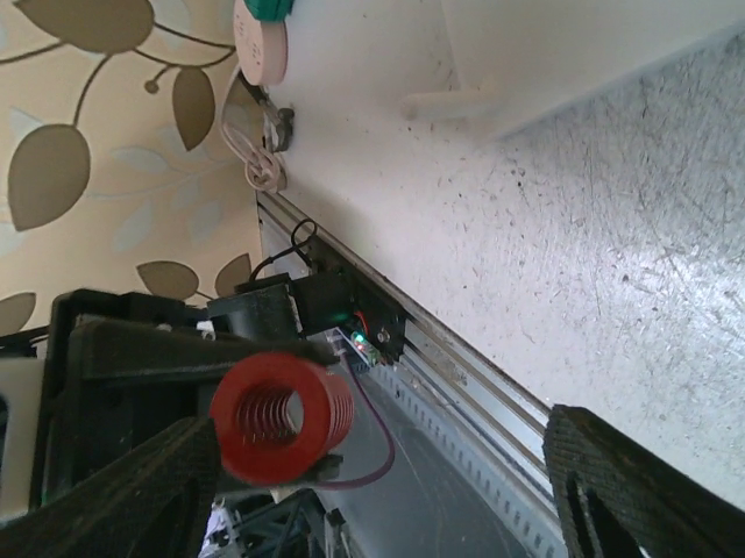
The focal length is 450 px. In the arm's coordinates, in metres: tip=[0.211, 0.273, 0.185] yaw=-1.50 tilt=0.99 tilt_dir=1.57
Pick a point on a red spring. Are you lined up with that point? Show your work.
Red spring: pixel (262, 448)
Going straight down, the gripper lands at: (743, 258)
Error right in the picture: about -0.023 m
Error up in the picture: about -0.014 m
Picture right, in the arm's axes = (cos(yaw), sin(yaw)) = (cos(-1.50), sin(-1.50)) = (0.071, -0.997)
Picture up, in the arm's axes = (-sin(yaw), cos(yaw)) = (0.997, 0.071)
Move = error right * picture right + error up * picture up = -0.023 * (0.071, -0.997) + (-0.014) * (0.997, 0.071) = (-0.016, 0.022) m
Goal = tip + move = (0.211, 0.273) + (-0.016, 0.022) = (0.195, 0.295) m
Distance to move = sqrt((-0.016)^2 + 0.022^2) = 0.027 m
Lined up (within 0.02 m)? 0.027 >= 0.02, so no
